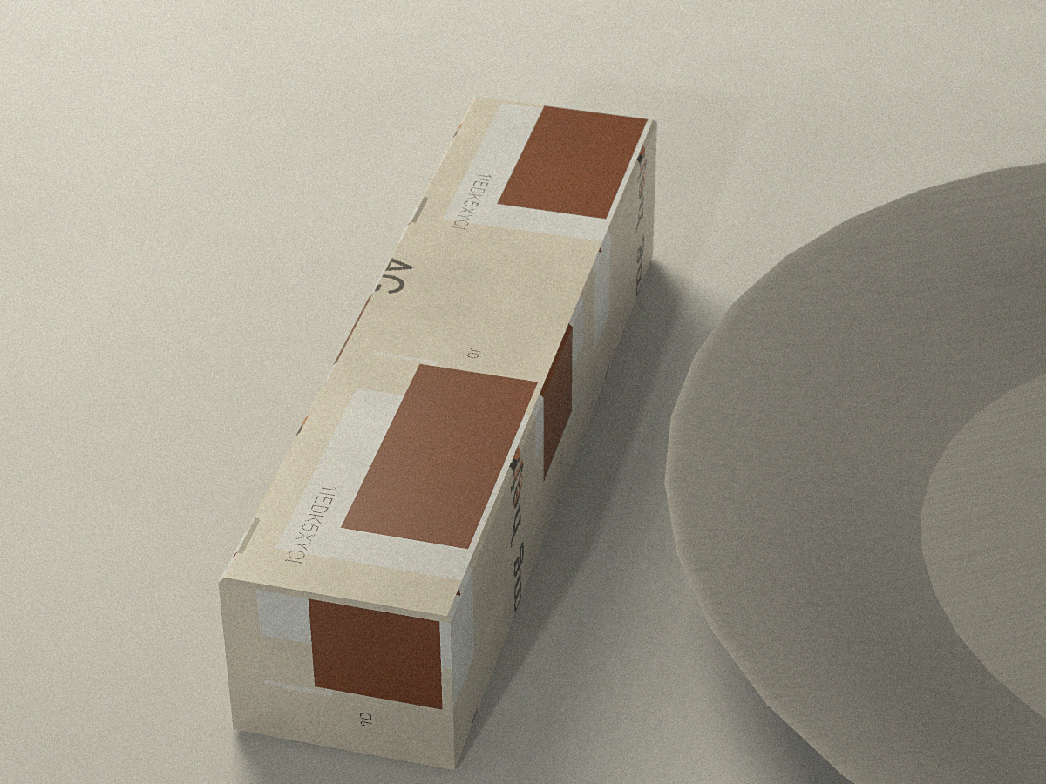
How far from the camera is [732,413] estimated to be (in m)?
0.51

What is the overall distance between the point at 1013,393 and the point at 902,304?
0.03 metres

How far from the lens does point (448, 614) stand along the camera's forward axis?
43.6cm

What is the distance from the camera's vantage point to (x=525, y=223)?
0.53m

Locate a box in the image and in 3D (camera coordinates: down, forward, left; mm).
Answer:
(442, 440), at (9, 473, 15)

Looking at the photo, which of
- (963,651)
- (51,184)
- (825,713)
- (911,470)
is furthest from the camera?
(51,184)

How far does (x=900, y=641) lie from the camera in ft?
1.55

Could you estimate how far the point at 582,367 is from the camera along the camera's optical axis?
520mm

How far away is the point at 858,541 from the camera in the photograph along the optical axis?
1.621 ft

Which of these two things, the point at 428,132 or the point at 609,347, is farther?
the point at 428,132

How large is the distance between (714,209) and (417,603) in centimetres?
19.2

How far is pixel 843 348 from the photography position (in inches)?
21.05

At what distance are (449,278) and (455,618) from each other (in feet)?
0.32

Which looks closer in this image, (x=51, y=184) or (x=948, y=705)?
(x=948, y=705)

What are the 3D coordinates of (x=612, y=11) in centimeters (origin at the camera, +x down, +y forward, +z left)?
(-10.0, 67.6, -2.4)

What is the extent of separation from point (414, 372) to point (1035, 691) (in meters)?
0.13

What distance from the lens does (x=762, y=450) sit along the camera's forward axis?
505 mm

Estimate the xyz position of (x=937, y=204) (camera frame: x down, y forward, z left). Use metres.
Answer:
(-0.041, 0.566, -0.091)
